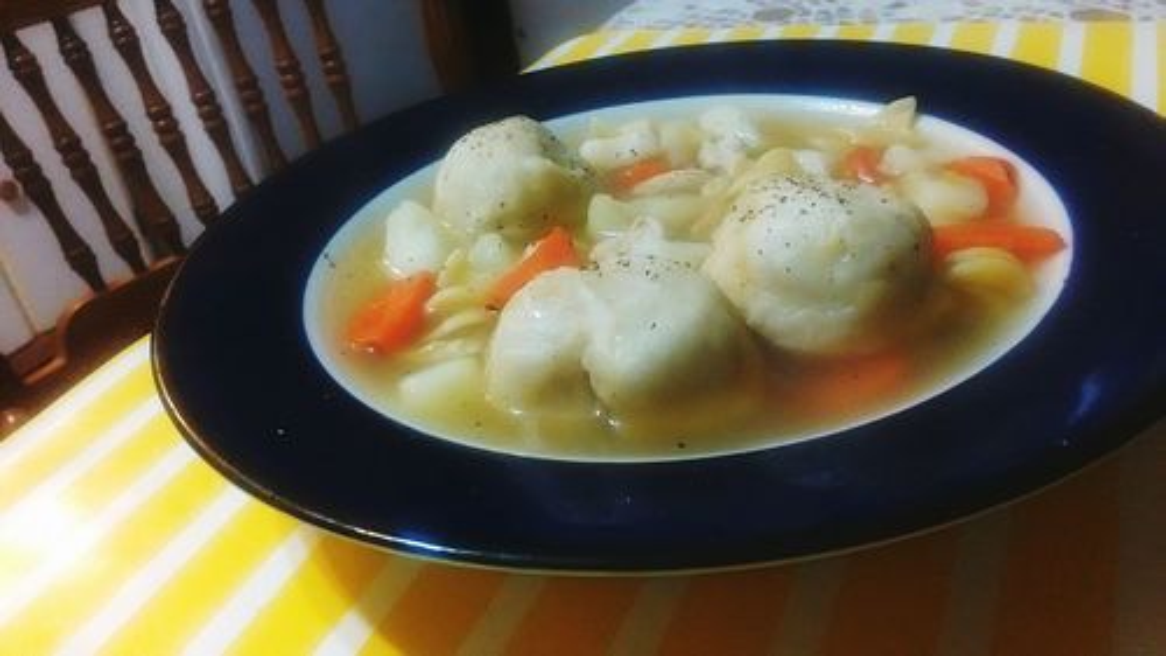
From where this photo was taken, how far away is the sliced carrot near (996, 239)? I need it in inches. 13.9 inches
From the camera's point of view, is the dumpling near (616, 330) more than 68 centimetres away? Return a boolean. false
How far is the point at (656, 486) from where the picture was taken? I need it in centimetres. 27.8 centimetres
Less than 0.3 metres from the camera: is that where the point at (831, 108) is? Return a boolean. false
